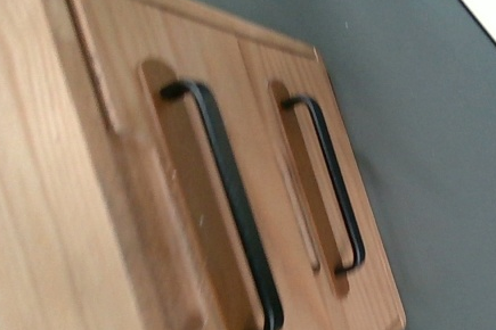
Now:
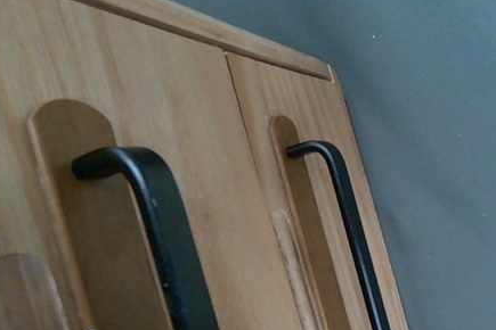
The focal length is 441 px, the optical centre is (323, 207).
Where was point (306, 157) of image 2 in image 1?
[295, 109]
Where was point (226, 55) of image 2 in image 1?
[237, 39]
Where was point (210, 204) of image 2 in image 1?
[231, 128]
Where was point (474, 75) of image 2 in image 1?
[421, 49]
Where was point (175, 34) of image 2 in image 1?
[205, 25]
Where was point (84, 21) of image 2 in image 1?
[157, 17]
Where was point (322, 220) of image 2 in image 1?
[308, 154]
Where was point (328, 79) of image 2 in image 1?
[313, 58]
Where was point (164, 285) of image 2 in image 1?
[212, 148]
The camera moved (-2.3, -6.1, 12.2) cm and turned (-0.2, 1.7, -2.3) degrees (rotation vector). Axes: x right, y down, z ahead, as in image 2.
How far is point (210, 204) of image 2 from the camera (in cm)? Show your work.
Same point in image 1: (231, 128)
Lens distortion: small
With the camera's turn undone = (231, 128) rotated by (0.2, -1.7, 2.3) degrees = (221, 122)
Parallax in y = 122 − 204 = -82 px
Pixels from centre = 122 − 207 = -85 px
Depth = (focal length × move down − pixels from centre × move ahead) ÷ parallax = (441 × (-6.1) − (-85) × 12.2) ÷ (-82) = (-2690.1 − (-1037)) ÷ (-82) = -1653.1 ÷ (-82) = 20.2 cm
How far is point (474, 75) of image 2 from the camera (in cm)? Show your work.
Same point in image 1: (421, 49)
Lens distortion: small
With the camera's turn undone = (421, 49) rotated by (0.2, -1.7, 2.3) degrees = (414, 52)
Parallax in x = 414 − 474 = -60 px
Pixels from centre = 414 − 323 = 91 px
Depth = (focal length × move right − pixels from centre × move ahead) ÷ parallax = (441 × (-2.3) − 91 × 12.2) ÷ (-60) = (-1014.3 − 1110.2) ÷ (-60) = -2124.5 ÷ (-60) = 35.4 cm
